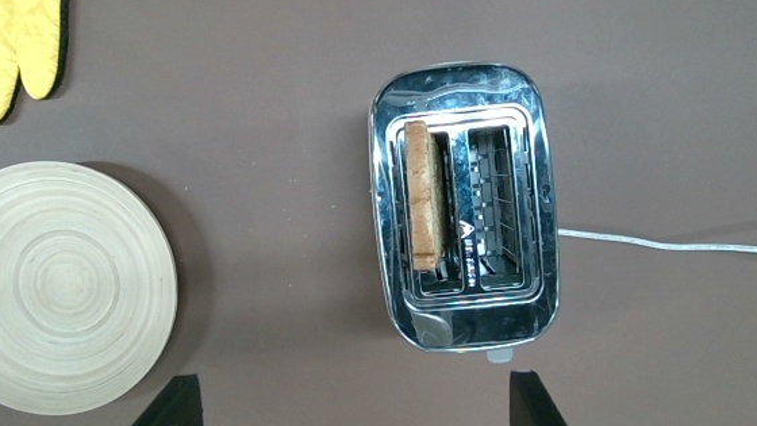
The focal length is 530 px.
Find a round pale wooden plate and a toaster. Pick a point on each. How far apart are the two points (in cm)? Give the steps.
Round pale wooden plate: at (68, 283), depth ≈ 63.4 cm
Toaster: at (461, 176), depth ≈ 44.3 cm
Gap in the image plane ≈ 47.1 cm
Depth gap = 63.4 - 44.3 = 19.1 cm
Straight-line distance = √(gap in the image plane² + depth gap²) = √(47.1² + 19.1²) = 50.8 cm
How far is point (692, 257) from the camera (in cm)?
61.7
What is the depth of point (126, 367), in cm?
61.9
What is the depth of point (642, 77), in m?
0.612
